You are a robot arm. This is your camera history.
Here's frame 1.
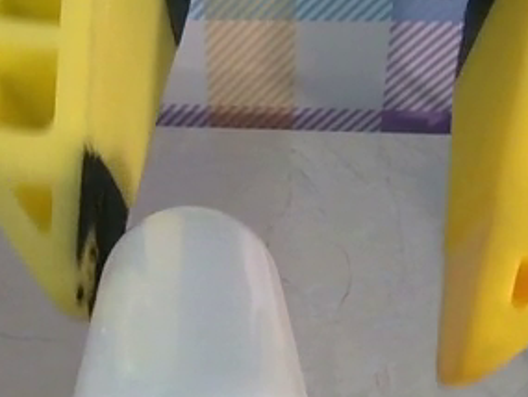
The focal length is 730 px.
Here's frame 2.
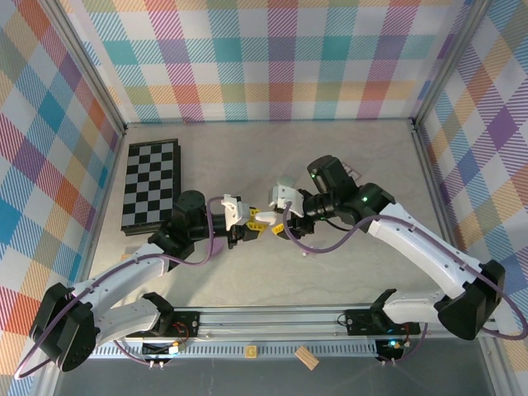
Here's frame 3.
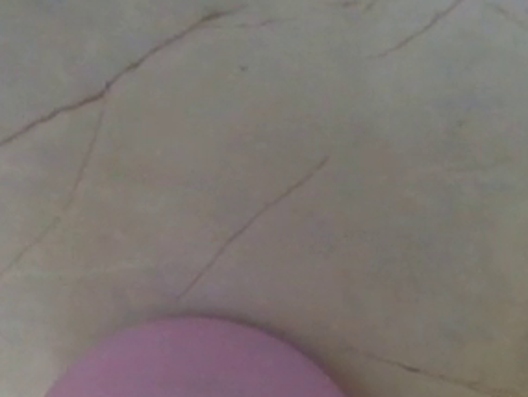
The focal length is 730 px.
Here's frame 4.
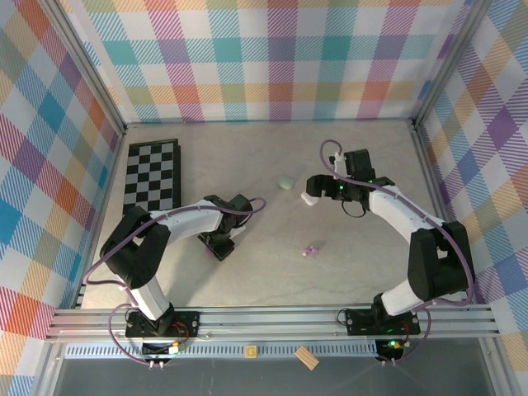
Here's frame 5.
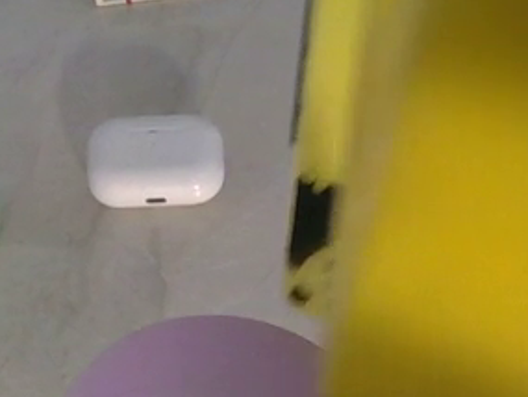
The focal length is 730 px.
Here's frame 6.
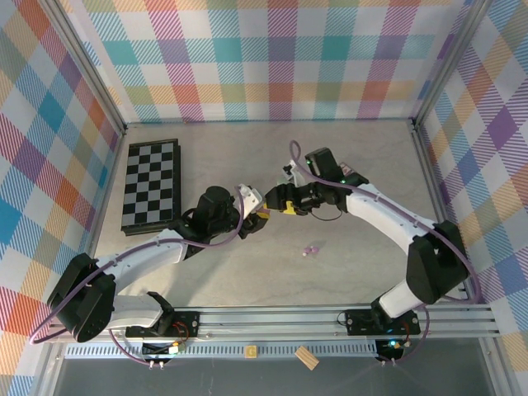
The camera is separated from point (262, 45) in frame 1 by 722 millimeters.
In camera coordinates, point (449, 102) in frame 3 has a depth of 65 millimeters.
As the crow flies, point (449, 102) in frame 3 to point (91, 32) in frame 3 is 32 millimeters.
